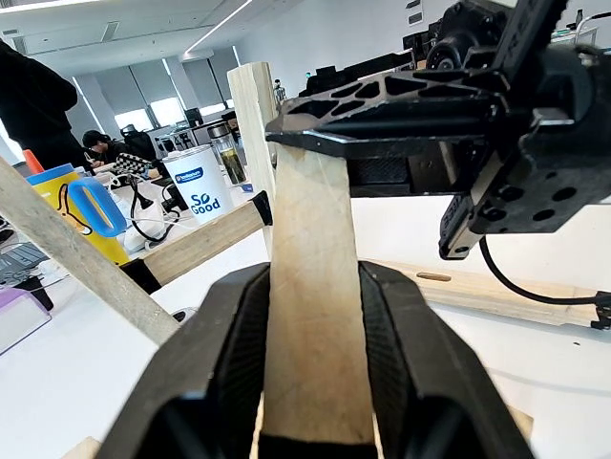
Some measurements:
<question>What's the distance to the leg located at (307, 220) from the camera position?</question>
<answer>Maybe 9.4 cm.</answer>
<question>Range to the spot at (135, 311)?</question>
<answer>Around 18.4 cm.</answer>
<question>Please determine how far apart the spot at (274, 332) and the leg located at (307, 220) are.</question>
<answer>3.7 cm</answer>
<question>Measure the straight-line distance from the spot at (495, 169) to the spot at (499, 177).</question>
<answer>Looks like 0.3 cm.</answer>
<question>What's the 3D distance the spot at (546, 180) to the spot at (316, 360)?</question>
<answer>approx 9.5 cm</answer>
